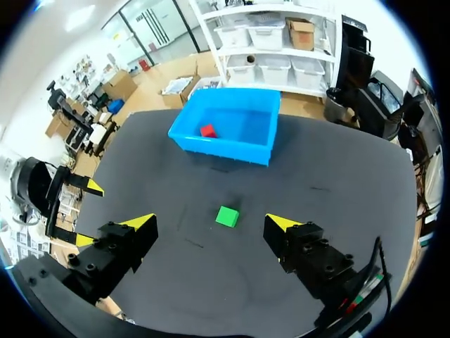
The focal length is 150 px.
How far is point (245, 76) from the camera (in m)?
1.253
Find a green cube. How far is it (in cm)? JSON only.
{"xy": [227, 217], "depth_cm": 23.7}
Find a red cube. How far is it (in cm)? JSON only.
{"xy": [207, 130], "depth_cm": 34.0}
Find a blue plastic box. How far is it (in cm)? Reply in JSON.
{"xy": [242, 114], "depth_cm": 37.0}
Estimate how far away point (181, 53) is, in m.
2.689
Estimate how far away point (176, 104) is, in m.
1.607
